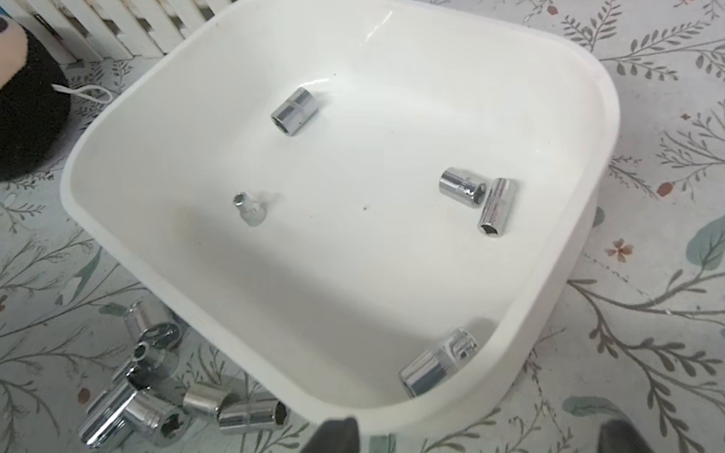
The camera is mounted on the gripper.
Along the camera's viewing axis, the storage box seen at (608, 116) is 6.5 inches out.
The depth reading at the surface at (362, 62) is 12.3 inches.
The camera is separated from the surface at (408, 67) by 11.1 inches.
